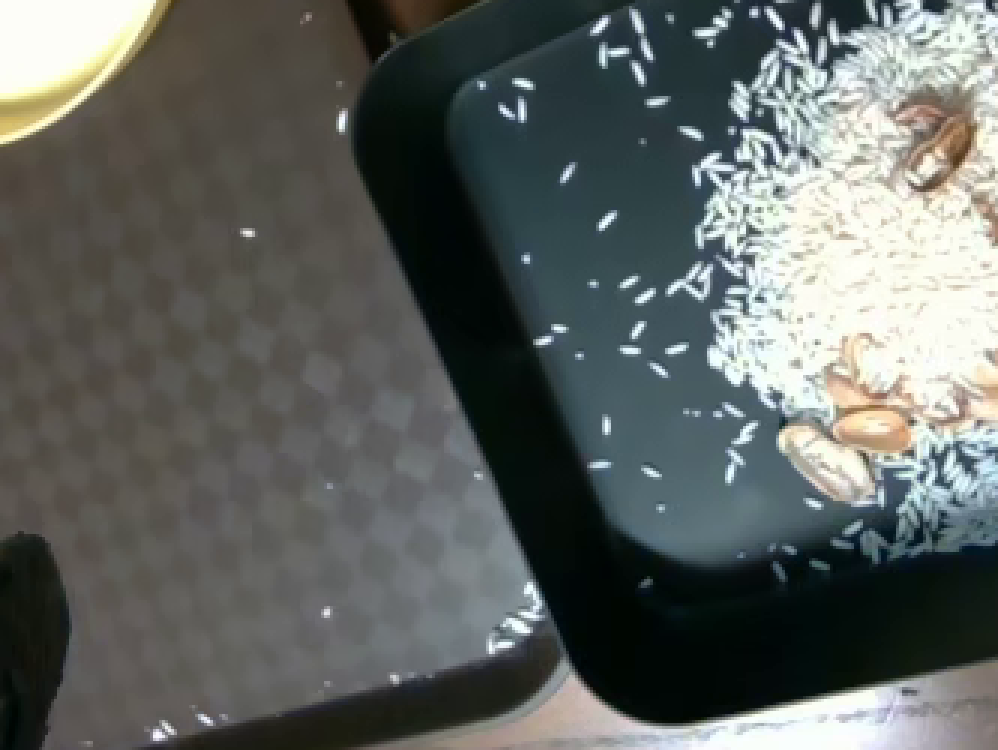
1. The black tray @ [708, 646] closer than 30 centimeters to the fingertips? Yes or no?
Yes.
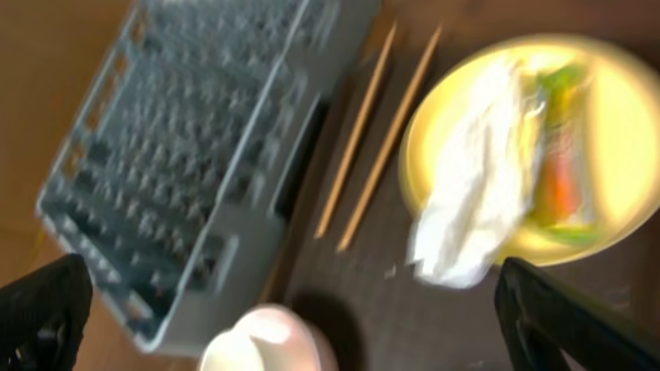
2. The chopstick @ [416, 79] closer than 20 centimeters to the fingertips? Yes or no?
No.
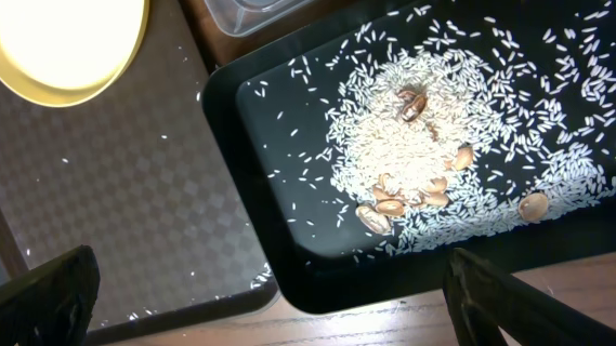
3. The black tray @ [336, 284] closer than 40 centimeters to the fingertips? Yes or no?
Yes.
